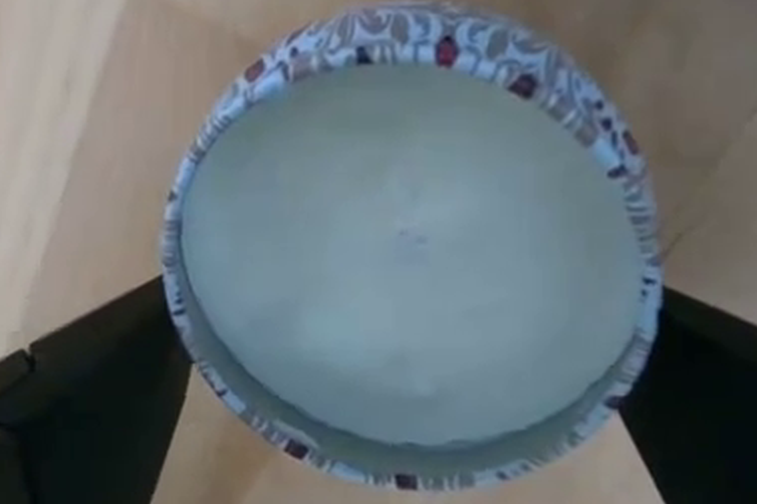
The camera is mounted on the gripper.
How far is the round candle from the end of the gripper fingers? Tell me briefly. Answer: My estimate: 26 millimetres.
